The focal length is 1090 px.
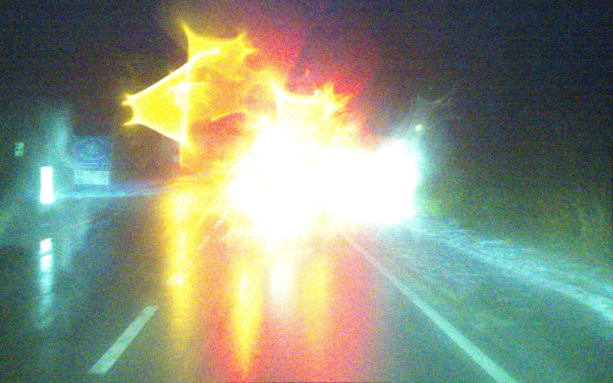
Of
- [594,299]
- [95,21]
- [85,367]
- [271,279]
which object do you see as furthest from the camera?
[95,21]

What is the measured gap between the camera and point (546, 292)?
12.9m

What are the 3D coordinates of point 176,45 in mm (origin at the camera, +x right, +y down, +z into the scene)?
(-8057, -8904, 68880)

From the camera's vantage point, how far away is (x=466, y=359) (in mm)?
9006

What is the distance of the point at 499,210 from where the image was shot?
2516 centimetres

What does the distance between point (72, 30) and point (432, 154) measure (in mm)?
13963

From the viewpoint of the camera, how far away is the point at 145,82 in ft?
224

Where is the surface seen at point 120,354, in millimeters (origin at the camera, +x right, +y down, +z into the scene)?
(-1500, 1347, 8914)

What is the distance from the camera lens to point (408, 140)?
31.7m

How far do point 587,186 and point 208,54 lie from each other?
54.9 metres

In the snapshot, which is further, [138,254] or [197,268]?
[138,254]

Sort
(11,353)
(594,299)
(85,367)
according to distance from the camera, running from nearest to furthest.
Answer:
(85,367)
(11,353)
(594,299)

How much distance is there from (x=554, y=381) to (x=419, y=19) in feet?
112

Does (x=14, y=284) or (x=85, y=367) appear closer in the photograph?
(x=85, y=367)

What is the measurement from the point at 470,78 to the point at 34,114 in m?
16.1

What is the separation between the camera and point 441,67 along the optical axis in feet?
125

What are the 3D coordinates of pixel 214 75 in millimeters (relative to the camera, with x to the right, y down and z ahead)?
(-5700, -7092, 69487)

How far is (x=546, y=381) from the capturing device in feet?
26.3

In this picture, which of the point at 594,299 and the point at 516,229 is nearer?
the point at 594,299

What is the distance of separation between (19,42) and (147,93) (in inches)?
1248

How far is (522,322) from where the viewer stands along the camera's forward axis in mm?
10671

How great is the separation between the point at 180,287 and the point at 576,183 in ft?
23.9

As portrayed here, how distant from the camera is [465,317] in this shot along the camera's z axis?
1104 centimetres
